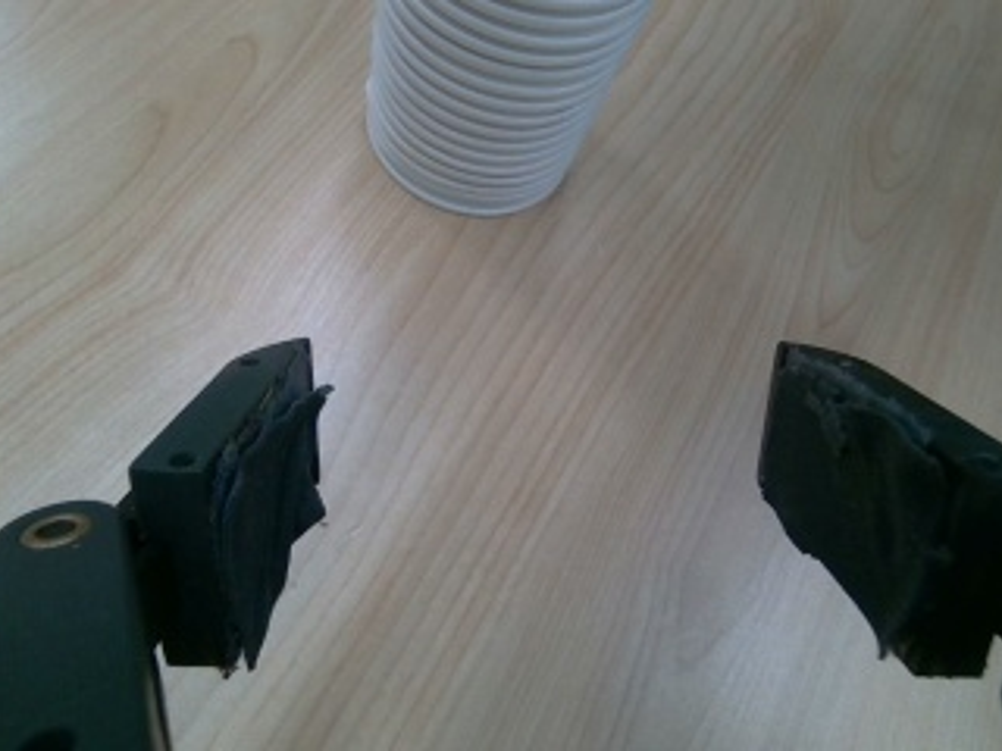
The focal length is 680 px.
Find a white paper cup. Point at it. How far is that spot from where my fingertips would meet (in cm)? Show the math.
Where the fingertips would meet: at (530, 421), depth ~ 11.4 cm
White paper cup: at (493, 70), depth ~ 17.0 cm
Forward = object depth - fingertip depth = 17.0 - 11.4 = 5.6 cm
Right of the fingertips ~ -0.4 cm
Down from the fingertips ~ -8.4 cm
Total distance = sqrt(forward**2 + right**2 + down**2) = sqrt(5.6**2 + (-0.4)**2 + (-8.4)**2) = 10.1 cm
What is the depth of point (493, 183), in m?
0.210
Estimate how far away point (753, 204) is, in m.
0.251
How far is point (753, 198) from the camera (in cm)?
25.2
